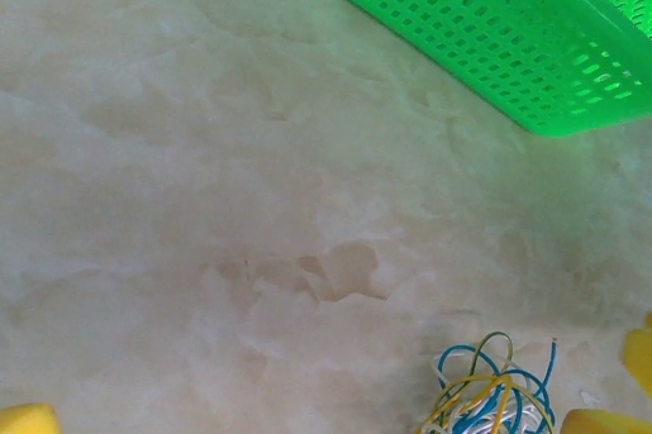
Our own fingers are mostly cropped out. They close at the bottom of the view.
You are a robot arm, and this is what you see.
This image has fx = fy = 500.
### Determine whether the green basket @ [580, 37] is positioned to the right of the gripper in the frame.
Yes.

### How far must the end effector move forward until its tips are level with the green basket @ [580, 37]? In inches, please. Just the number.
6.3

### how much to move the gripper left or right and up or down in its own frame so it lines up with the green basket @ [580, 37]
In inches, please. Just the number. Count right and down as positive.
(4.5, -2.4)

